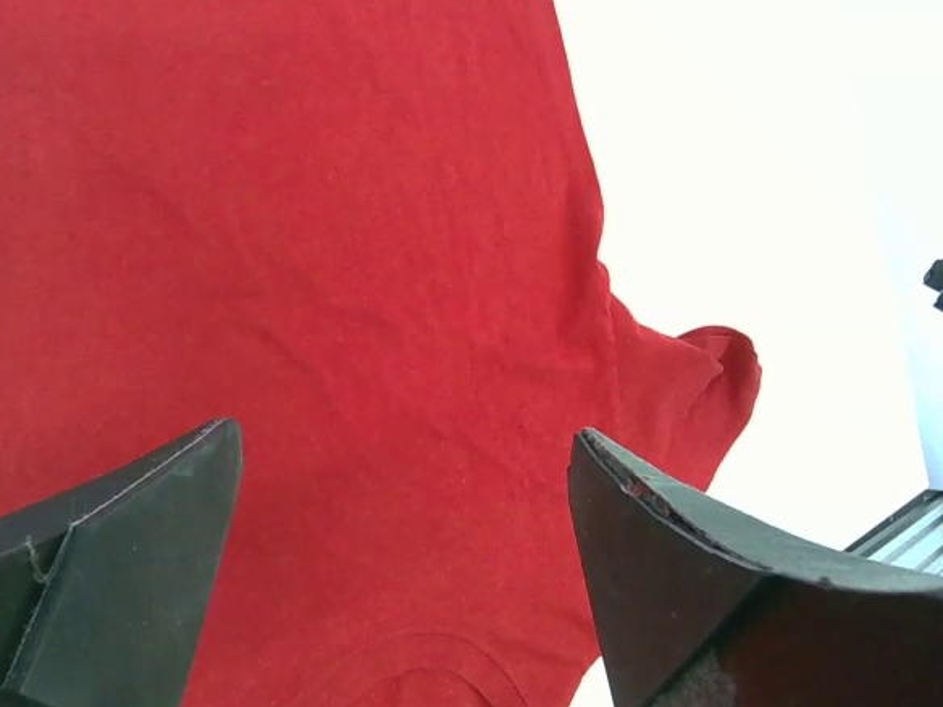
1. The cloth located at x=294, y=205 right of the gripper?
No.
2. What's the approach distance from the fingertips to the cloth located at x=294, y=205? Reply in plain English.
Projected onto the approach axis, the distance from the fingertips to the cloth located at x=294, y=205 comes to 196mm.
